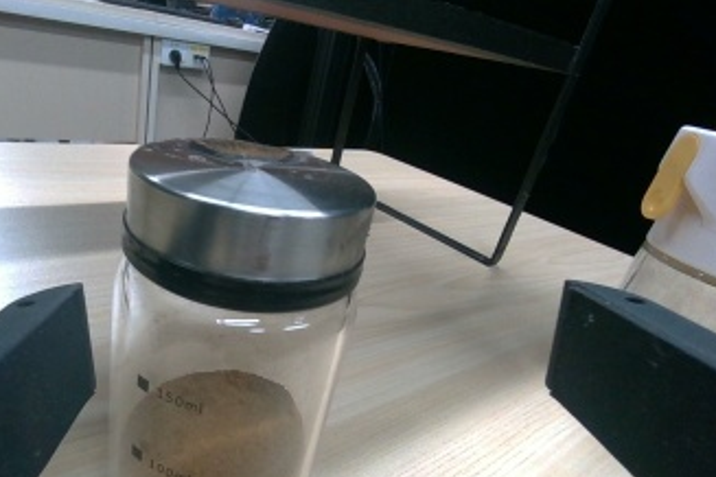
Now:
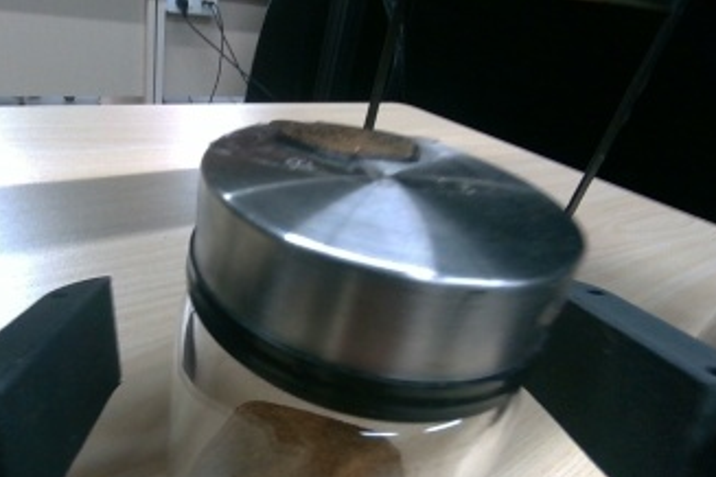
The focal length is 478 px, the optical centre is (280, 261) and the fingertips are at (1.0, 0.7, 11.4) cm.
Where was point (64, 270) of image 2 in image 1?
[45, 276]
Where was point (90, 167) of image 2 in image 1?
[76, 195]
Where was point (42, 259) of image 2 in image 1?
[26, 267]
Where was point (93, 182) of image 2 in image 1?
[76, 207]
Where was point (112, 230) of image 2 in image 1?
[90, 246]
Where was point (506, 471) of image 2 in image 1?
[411, 439]
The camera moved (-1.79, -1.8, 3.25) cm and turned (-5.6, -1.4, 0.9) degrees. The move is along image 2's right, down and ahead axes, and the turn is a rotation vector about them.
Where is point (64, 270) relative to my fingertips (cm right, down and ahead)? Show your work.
In image 1: (45, 276)
Lens distortion: small
Corrected for the turn = (45, 276) rotated by (5.6, 1.4, -0.9) degrees = (59, 233)
Disparity in y = 233 − 270 = -37 px
Pixels from centre = 233 − 261 = -28 px
Depth = (focal length × move down − pixels from centre × move ahead) ÷ disparity = (478 × (-1.8) − (-28) × 3.25) ÷ (-37) = (-860.4 − (-91)) ÷ (-37) = -769.4 ÷ (-37) = 20.8 cm
Right of the camera = (x − centre x) × depth ÷ focal length = (64 − 280) × 20.8 ÷ 478 = -9.4 cm
Down from the camera = (y − centre y) × depth ÷ focal length = (270 − 261) × 20.8 ÷ 478 = 0.4 cm
From the fingertips = (right, down, depth) − fingertips = (-9.4, 0.4, 20.8) − (1.0, 0.7, 11.4) = (-10.4, -0.3, 9.4) cm
Between the fingers? no
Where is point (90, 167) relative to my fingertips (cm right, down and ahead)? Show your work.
In image 1: (76, 195)
Lens distortion: small
Corrected for the turn = (76, 195) rotated by (5.6, 1.4, -0.9) degrees = (85, 151)
Disparity in y = 151 − 167 = -16 px
Pixels from centre = 151 − 261 = -110 px
Depth = (focal length × move down − pixels from centre × move ahead) ÷ disparity = (478 × (-1.8) − (-110) × 3.25) ÷ (-16) = (-860.4 − (-357.5)) ÷ (-16) = -502.9 ÷ (-16) = 31.4 cm
Right of the camera = (x − centre x) × depth ÷ focal length = (90 − 280) × 31.4 ÷ 478 = -12.5 cm
Down from the camera = (y − centre y) × depth ÷ focal length = (167 − 261) × 31.4 ÷ 478 = -6.2 cm
From the fingertips = (right, down, depth) − fingertips = (-12.5, -6.2, 31.4) − (1.0, 0.7, 11.4) = (-13.5, -6.9, 20.0) cm
Between the fingers? no
